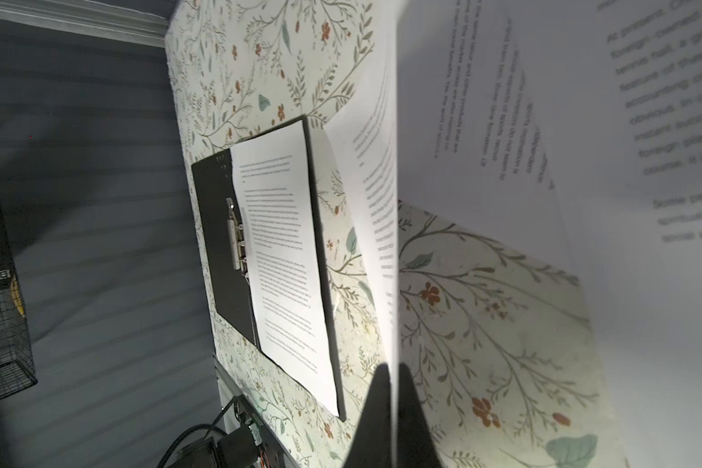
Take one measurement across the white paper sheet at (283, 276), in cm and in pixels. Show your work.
Physical size ≈ 29.6 cm
Edge pixels: (266, 134), (296, 379)
Size in pixels = √((296 - 266)² + (379 - 134)²) = 247 px
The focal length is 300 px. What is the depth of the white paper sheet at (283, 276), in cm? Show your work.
Depth = focal length · physical size / size in pixels = 300 · 29.6 / 247 = 36.0 cm
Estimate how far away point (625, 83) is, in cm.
12.0
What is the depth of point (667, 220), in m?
0.117
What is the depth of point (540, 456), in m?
0.170
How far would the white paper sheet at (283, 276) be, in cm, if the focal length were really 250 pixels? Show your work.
Depth = focal length · physical size / size in pixels = 250 · 29.6 / 247 = 30.0 cm
